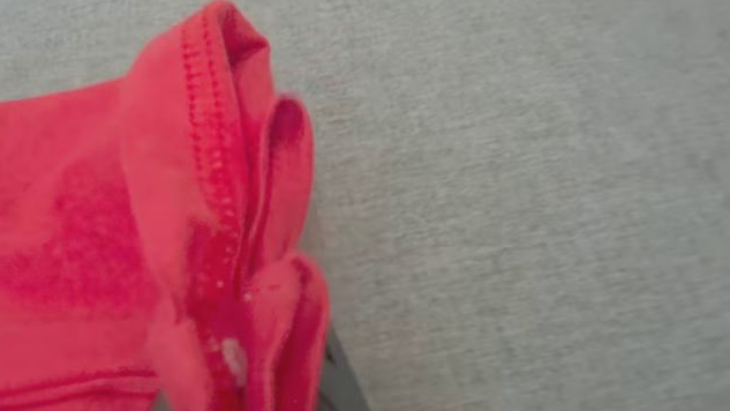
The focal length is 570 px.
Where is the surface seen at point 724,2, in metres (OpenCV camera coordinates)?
(0.104, -0.059, 0.183)

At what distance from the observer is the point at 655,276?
126 millimetres

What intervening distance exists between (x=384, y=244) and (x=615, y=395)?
5.4 cm

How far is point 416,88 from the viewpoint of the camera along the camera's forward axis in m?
0.158

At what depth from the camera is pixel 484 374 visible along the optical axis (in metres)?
0.112

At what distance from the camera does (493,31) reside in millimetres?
173

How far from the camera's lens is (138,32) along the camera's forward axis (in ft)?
0.573

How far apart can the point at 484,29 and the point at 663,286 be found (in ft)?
0.288

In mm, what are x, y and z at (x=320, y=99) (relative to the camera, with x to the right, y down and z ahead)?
(-12, -29, 155)

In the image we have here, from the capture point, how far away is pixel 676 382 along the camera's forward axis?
4.43 inches

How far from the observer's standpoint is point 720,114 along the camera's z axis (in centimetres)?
15.4

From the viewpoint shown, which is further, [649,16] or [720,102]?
[649,16]

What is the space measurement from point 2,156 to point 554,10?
0.160 m

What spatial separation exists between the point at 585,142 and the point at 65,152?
0.129 m

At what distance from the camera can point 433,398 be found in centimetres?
10.9

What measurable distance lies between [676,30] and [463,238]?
0.096 metres

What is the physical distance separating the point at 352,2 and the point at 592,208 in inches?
3.78

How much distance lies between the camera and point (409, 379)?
0.364 feet

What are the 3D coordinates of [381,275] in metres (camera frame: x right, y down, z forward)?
(0.004, 0.015, 0.124)
